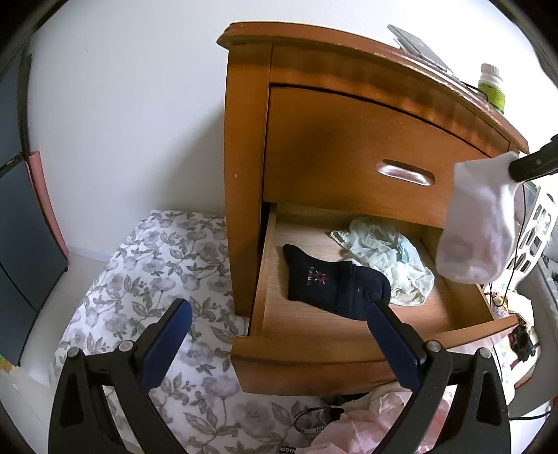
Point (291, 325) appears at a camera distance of 25.2 cm.
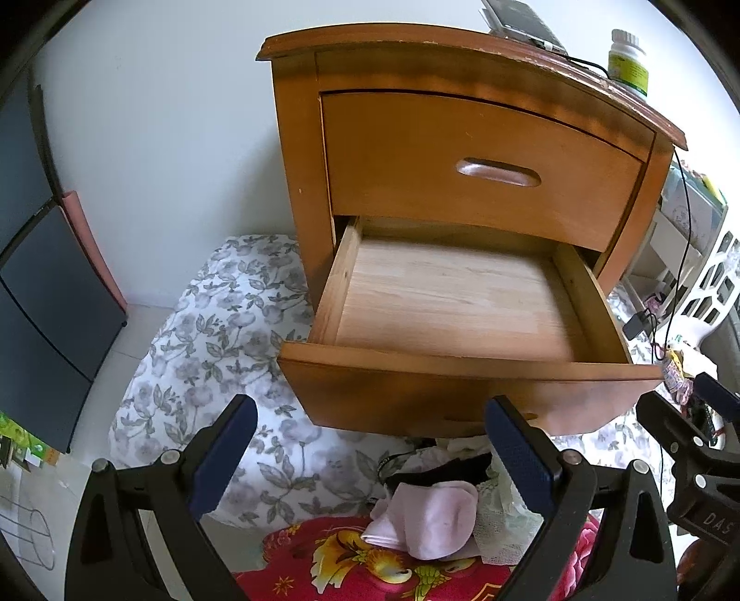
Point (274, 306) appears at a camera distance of 60.1 cm.
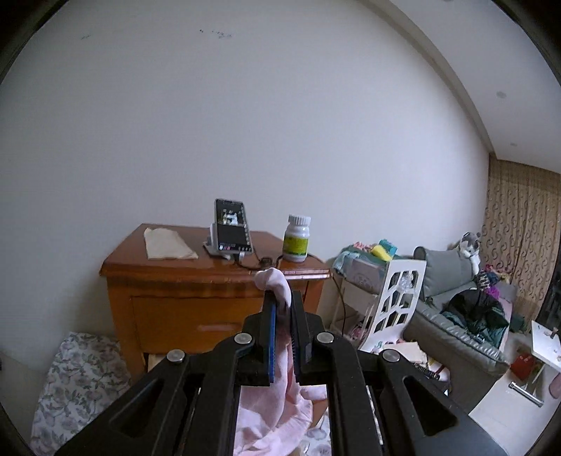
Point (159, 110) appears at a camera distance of 55.8 cm.
